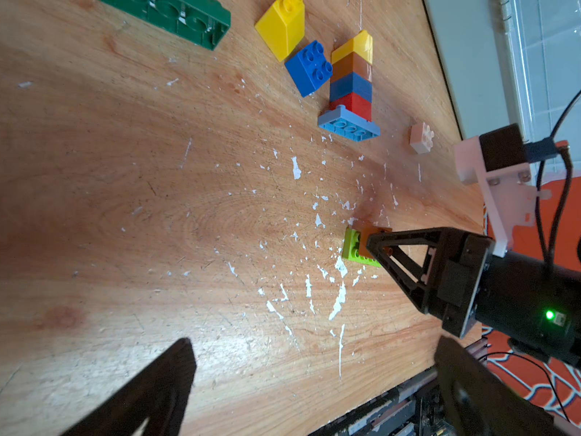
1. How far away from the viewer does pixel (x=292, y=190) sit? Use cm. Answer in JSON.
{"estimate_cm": 22.4}
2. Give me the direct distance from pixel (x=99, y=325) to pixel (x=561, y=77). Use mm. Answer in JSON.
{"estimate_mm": 601}
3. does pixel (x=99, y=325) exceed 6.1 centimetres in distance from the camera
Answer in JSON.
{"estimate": true}
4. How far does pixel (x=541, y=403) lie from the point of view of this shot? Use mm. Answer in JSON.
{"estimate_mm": 516}
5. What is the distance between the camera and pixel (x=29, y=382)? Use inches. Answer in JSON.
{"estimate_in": 5.1}
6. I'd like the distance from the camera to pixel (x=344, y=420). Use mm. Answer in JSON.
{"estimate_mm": 270}
